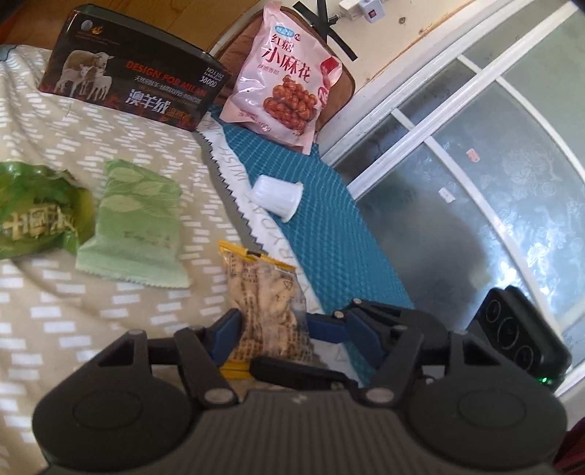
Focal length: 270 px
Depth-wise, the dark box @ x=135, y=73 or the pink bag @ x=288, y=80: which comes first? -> The dark box.
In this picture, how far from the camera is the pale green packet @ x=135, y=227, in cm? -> 12.7 cm.
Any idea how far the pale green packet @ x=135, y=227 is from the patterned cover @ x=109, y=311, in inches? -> 1.8 in.
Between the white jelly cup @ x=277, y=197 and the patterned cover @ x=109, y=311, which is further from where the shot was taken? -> The white jelly cup.
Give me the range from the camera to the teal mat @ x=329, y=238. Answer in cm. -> 35.5 cm.
